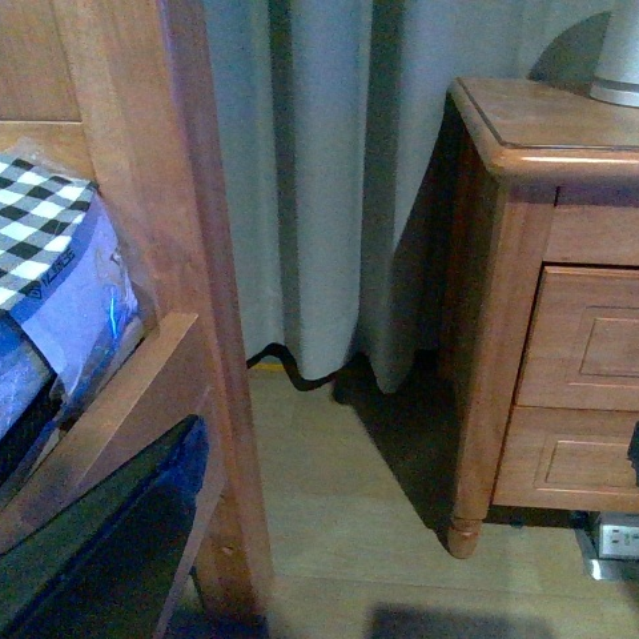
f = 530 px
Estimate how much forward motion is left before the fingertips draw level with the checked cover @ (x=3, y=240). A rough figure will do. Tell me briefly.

16cm ahead.

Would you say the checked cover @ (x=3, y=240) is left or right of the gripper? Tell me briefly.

Left, I think.

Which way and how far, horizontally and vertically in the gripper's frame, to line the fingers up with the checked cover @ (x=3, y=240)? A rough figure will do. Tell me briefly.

It's 18cm to the left and 2cm down.

